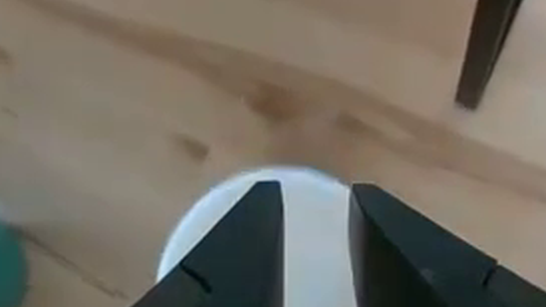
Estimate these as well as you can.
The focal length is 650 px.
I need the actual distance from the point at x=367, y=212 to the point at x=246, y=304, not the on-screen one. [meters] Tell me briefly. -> Looks like 0.033 m.
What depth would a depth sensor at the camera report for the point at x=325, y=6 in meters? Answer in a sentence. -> The depth is 0.354 m.
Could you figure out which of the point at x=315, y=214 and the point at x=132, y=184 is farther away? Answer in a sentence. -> That would be the point at x=132, y=184.
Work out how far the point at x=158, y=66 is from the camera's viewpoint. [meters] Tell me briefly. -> About 0.366 m.
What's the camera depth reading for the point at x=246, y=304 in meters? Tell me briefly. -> Roughly 0.068 m from the viewpoint.
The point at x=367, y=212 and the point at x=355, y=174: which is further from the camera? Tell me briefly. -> The point at x=355, y=174, by depth.
